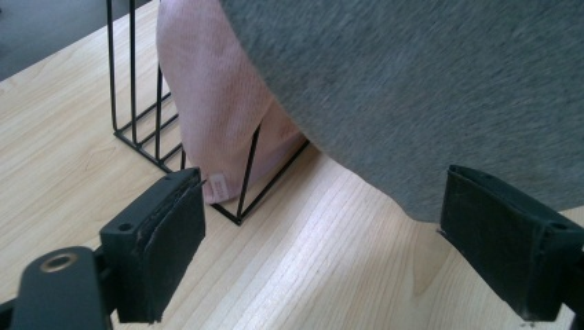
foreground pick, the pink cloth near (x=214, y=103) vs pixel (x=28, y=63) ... the pink cloth near (x=214, y=103)
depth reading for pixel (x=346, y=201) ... 24.7 centimeters
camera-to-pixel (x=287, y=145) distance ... 25.6 centimeters
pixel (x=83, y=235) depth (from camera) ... 23.1 centimeters
